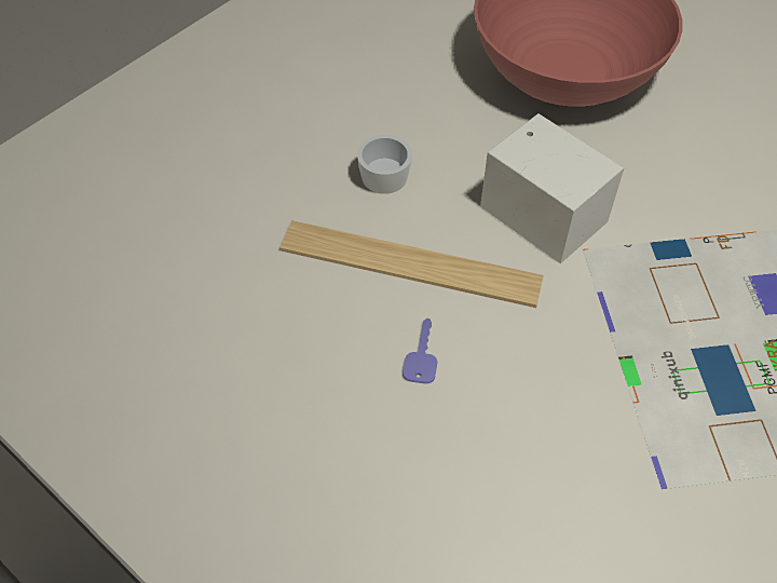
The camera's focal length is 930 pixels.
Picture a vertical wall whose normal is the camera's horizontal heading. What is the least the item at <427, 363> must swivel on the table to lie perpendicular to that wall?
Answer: 9°
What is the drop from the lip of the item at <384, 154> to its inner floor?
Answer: 2.2 centimetres
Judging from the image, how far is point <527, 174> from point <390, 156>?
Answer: 14.0 centimetres
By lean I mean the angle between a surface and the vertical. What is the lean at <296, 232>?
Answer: 90°
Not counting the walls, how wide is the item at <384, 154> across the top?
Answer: 3.8 centimetres
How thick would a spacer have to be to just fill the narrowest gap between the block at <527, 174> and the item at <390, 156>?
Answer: 6.4 centimetres
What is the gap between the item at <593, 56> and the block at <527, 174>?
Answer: 4.1 centimetres
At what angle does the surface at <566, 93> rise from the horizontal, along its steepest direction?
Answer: 68°
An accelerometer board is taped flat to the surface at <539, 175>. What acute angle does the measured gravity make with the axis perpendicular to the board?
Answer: 0°
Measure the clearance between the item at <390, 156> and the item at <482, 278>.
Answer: 5.0 centimetres
